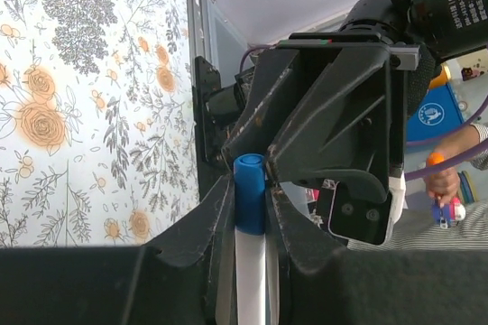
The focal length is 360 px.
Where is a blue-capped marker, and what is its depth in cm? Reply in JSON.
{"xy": [248, 165], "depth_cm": 12.9}
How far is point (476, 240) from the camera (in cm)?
92.7
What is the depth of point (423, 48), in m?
0.22
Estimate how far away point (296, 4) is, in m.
0.81
